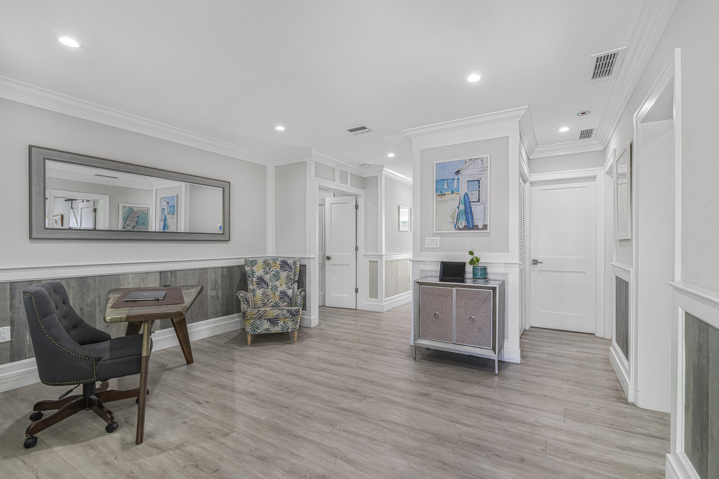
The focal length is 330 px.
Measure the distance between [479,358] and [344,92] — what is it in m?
3.11

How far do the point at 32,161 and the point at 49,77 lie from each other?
0.77 metres

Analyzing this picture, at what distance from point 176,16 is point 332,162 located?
3.46m

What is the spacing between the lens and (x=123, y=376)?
7.43ft

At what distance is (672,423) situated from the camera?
1.67 metres

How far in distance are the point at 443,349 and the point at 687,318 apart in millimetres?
2123

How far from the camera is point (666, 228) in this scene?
238 centimetres

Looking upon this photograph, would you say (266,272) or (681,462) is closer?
(681,462)

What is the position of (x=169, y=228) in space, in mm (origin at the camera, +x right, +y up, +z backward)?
(-2291, 130, -4035)

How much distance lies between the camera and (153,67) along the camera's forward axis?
2.66 metres

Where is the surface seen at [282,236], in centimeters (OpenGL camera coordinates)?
(-122, 5, -532)

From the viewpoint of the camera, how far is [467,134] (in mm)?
3801

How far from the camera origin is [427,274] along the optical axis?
13.1ft

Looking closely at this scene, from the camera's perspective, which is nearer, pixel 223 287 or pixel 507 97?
pixel 507 97

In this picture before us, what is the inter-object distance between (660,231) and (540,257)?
2.54m

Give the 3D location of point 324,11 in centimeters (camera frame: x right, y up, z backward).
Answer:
(-21, 138, -203)

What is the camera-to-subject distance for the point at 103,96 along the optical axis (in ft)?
10.4

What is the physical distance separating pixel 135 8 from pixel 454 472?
128 inches

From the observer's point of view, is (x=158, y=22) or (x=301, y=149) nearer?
(x=158, y=22)

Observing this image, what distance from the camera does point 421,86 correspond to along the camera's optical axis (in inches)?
117

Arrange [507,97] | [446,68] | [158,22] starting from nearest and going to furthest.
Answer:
[158,22]
[446,68]
[507,97]

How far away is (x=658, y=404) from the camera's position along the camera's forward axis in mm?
2482

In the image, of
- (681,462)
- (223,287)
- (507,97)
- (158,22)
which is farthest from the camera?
(223,287)
